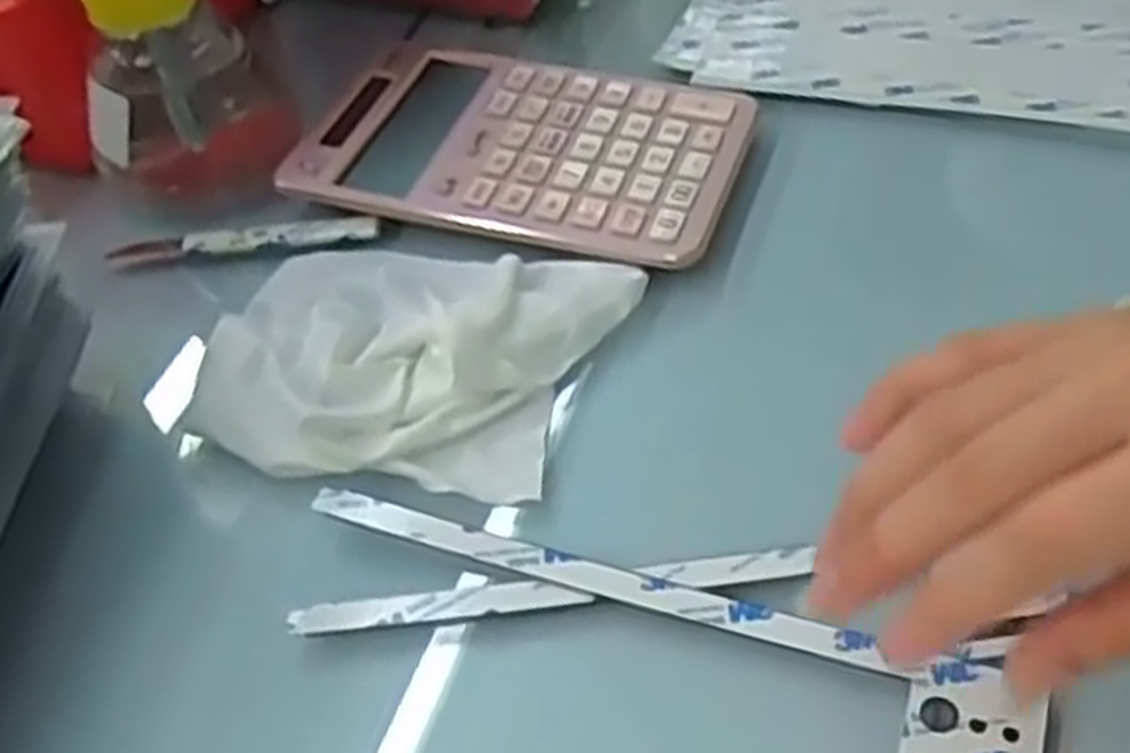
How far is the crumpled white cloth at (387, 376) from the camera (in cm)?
41.1
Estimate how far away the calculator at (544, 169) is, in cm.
48.8
